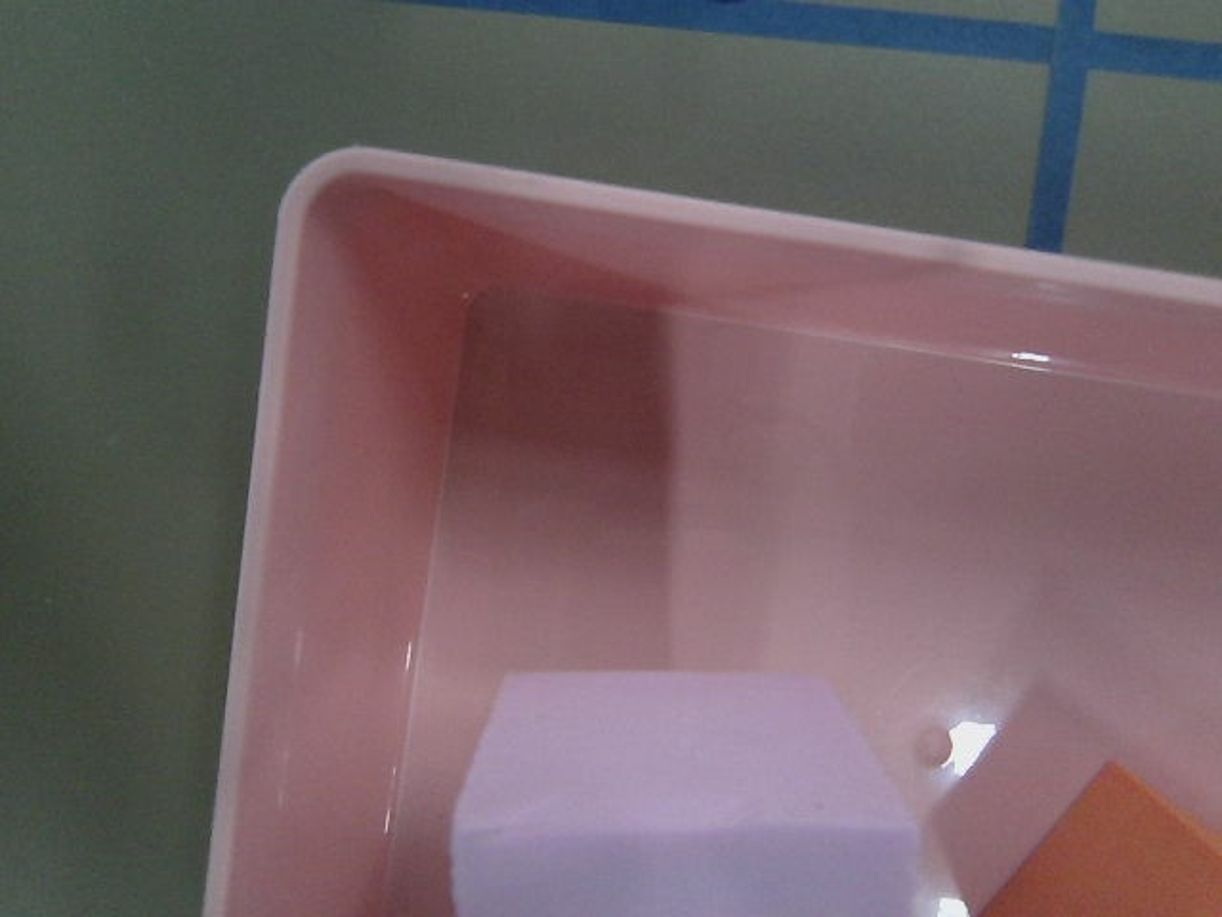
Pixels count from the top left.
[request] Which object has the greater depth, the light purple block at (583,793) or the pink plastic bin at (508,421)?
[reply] The pink plastic bin
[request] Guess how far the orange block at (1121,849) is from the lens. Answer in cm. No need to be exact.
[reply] Roughly 23 cm
